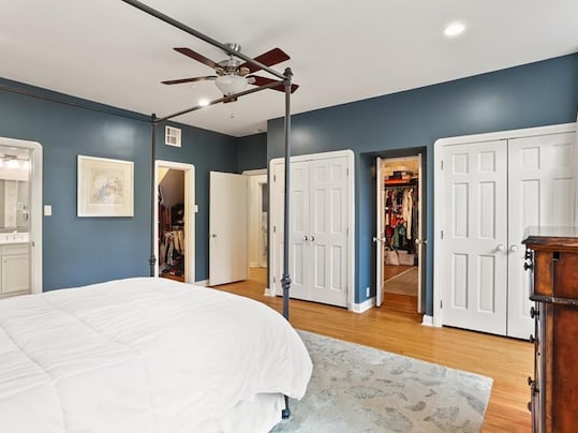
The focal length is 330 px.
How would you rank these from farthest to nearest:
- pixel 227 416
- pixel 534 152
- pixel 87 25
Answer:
pixel 534 152, pixel 87 25, pixel 227 416

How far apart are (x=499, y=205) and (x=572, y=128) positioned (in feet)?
2.86

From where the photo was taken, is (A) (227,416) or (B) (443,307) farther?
(B) (443,307)

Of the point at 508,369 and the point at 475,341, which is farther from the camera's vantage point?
the point at 475,341

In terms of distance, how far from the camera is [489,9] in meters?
2.42

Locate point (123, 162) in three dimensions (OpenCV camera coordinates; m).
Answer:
(-2.26, -0.74, 4.40)

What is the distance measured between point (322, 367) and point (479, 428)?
1094mm

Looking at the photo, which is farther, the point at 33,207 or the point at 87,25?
the point at 33,207

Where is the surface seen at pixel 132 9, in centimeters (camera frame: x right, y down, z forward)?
(-109, -144, 225)

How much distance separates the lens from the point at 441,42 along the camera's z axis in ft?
9.38

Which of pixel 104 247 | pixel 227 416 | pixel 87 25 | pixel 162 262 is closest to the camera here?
pixel 227 416

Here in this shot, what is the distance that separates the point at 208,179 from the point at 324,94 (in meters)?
2.55

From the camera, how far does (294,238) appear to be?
4865 millimetres

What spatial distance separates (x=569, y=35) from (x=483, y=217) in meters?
1.66

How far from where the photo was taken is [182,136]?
17.1 feet

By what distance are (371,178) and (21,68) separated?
13.8ft

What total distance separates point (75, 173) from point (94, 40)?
1.91 metres

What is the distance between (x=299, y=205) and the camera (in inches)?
189

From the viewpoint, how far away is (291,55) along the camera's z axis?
3.01 meters

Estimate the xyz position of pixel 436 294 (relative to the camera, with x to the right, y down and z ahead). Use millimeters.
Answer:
(1643, 871, 3826)

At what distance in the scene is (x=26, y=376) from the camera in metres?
0.99

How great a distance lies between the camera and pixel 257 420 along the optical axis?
176cm

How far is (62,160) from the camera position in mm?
3829
